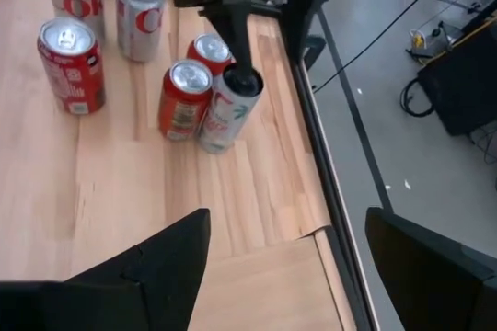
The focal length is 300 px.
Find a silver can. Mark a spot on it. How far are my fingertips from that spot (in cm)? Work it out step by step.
Where the fingertips would meet: pixel (292, 219), depth ≈ 10.9 cm
Silver can: pixel (140, 13), depth ≈ 41.7 cm
Ahead = object depth - fingertip depth = 41.7 - 10.9 = 30.8 cm
Right of the fingertips ≈ -18.4 cm
Down from the fingertips ≈ -23.6 cm
Distance = sqrt(ahead^2 + right^2 + down^2) = sqrt(30.8^2 + (-18.4)^2 + (-23.6)^2) = 42.9 cm
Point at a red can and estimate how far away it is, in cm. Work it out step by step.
Location: (68, 47)
Opposite edges: (46, 75), (100, 56)
Span in pixels = sqrt((100 - 46)^2 + (75 - 56)^2) = 57 px
Real span ≈ 6.8 cm
Depth = focal length * real span / span in pixels = 300 * 6.8 / 57 = 35.8 cm
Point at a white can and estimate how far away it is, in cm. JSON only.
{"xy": [236, 95], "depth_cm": 36.2}
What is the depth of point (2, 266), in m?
0.330
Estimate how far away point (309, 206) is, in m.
0.522
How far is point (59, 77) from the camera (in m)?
0.356
